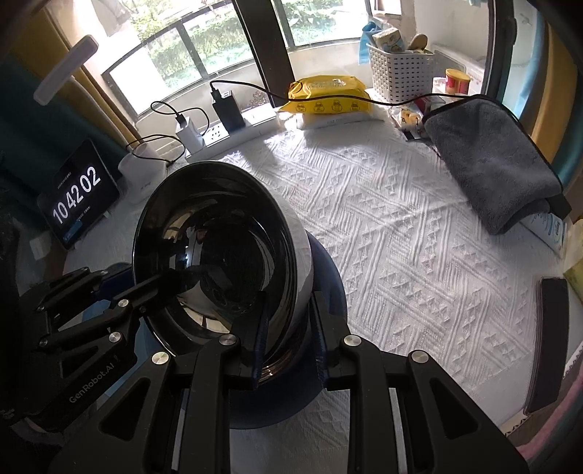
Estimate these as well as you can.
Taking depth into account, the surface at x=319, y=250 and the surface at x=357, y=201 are 13.4 centimeters apart.
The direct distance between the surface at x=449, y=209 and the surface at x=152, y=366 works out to 29.6 centimeters.
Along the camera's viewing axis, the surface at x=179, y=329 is 12.4 centimeters out.
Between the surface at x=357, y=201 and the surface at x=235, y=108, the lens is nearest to the surface at x=357, y=201.
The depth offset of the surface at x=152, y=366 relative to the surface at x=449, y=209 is -15.8 centimeters.
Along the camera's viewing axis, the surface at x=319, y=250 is 15.1 centimeters out.
